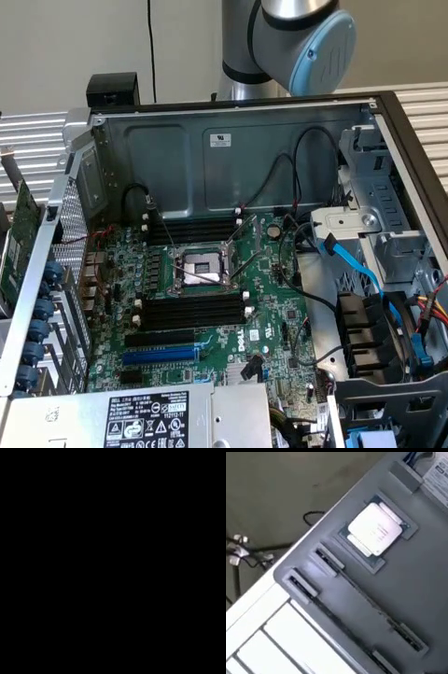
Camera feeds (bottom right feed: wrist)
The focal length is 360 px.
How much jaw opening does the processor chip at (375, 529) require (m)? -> around 0.044 meters
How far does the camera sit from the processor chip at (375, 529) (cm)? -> around 34.8 centimeters
